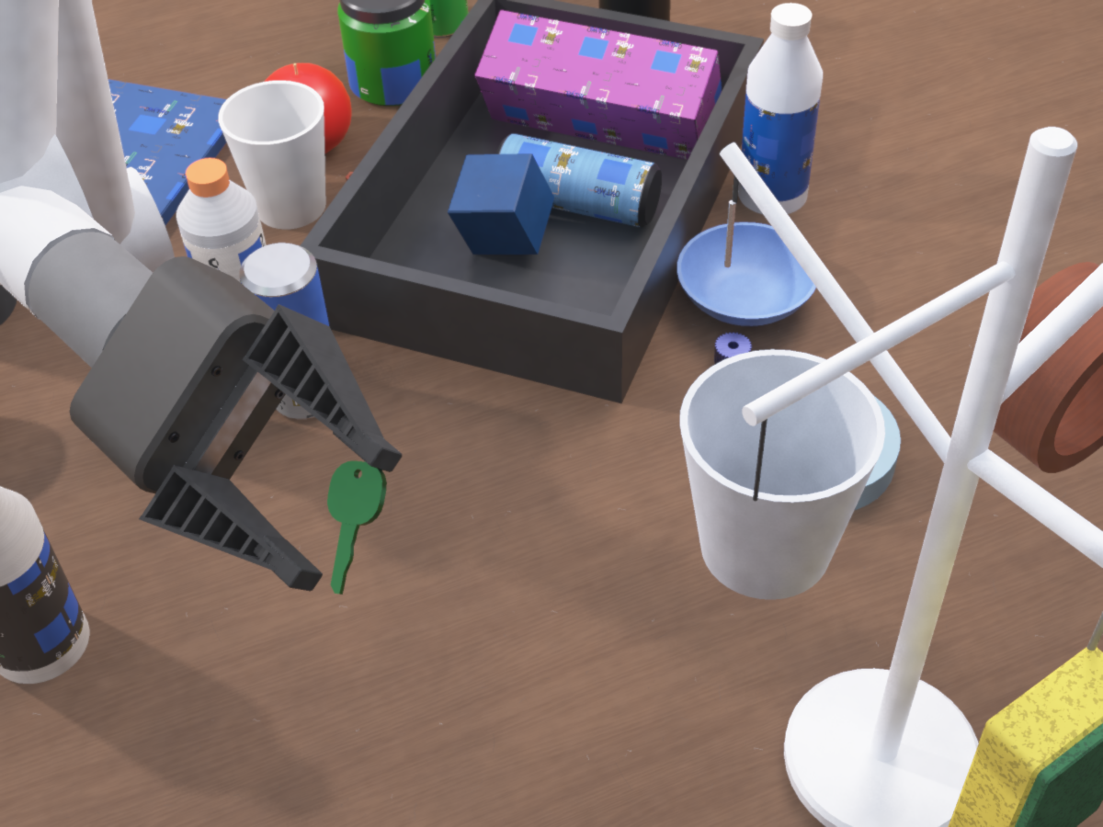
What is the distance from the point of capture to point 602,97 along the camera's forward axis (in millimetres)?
1224

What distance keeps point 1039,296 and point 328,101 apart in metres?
0.708

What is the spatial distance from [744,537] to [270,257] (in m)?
0.519

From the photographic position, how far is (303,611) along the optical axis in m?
0.971

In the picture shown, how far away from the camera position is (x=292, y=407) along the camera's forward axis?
1071mm

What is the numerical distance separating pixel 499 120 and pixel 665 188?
17.6cm

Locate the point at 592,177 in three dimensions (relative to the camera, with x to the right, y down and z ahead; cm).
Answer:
(3.3, -19.1, 118.4)

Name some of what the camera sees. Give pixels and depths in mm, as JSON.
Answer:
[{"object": "key", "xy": [353, 510], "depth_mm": 597}, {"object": "box", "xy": [598, 84], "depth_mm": 1229}]

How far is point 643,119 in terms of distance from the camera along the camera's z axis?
123.0 centimetres

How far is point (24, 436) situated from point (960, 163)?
80.0 centimetres

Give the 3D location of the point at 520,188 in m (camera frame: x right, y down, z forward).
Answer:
(-0.024, -0.175, 1.138)

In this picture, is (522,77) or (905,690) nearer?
(905,690)

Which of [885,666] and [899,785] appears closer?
[899,785]

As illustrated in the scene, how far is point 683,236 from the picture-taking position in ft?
3.766

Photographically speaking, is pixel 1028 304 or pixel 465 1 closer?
pixel 1028 304

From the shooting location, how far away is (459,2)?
138.8 cm

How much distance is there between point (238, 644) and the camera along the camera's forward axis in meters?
0.955

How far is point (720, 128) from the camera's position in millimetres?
1182
